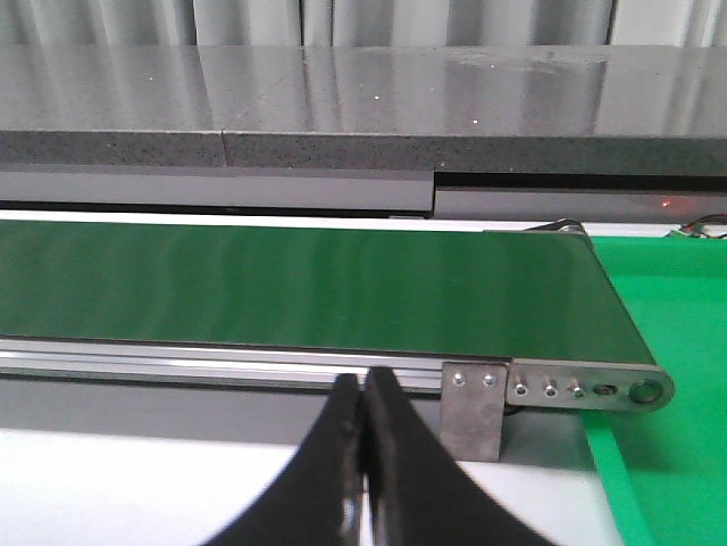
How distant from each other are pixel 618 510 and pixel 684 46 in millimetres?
1006

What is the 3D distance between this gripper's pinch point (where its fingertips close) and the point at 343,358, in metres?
0.183

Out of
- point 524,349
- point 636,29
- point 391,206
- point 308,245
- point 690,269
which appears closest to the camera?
point 524,349

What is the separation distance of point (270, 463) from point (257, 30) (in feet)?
3.134

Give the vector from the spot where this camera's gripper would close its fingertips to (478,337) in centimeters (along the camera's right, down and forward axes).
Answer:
(6.0, 1.0, 18.7)

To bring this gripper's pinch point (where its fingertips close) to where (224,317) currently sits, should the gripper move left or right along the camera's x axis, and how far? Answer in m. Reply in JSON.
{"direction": "left", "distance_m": 0.085}

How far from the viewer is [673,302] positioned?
444mm

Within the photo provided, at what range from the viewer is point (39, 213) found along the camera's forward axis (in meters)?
0.633

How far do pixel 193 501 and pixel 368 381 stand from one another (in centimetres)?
23.7

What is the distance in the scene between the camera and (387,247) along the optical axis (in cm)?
39.9

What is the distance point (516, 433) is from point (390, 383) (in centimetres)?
25.5

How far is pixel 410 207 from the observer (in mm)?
600

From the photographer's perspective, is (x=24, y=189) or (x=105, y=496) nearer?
(x=105, y=496)

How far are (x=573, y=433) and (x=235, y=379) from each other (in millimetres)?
200

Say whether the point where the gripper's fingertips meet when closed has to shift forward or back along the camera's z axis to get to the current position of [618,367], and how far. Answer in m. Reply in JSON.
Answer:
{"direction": "forward", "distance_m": 0.161}

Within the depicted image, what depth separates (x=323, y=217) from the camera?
2.020 feet

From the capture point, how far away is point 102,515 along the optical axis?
29.2 centimetres

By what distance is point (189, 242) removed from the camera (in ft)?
1.356

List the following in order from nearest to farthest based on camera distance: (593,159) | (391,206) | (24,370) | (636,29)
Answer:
(24,370) < (593,159) < (391,206) < (636,29)

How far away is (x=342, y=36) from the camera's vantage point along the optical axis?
1.071m

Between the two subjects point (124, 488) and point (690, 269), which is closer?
point (124, 488)

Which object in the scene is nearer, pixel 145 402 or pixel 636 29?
pixel 145 402

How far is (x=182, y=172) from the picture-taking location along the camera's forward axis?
1.991 ft

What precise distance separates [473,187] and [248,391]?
33.2 cm

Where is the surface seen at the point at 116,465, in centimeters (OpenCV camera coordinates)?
(-14.4, 11.7, 32.1)

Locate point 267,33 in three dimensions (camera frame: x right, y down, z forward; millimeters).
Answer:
(-194, -439, 1080)

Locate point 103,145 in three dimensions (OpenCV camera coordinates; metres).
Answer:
(-0.276, -0.121, 0.587)
